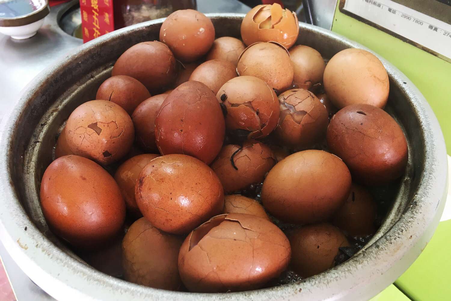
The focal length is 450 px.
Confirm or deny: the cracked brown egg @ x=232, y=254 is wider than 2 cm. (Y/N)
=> Y.
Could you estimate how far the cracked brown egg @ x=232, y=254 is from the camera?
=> Roughly 0.221 m.
